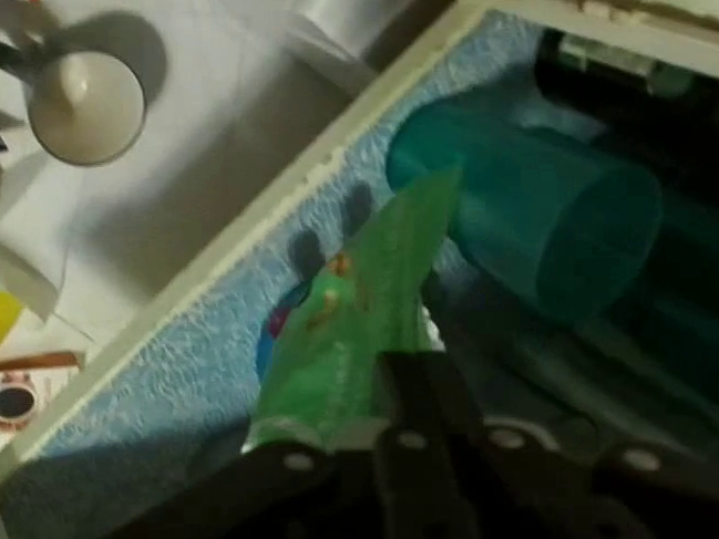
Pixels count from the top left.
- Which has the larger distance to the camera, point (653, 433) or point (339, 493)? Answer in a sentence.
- In this photo, of point (653, 433) and point (339, 493), the more distant one is point (653, 433).
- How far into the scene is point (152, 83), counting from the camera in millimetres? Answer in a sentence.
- The range from the camera to point (152, 83) is 779 mm.
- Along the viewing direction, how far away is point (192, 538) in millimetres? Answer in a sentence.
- The distance from the camera to point (192, 538) comes out to 98 mm.
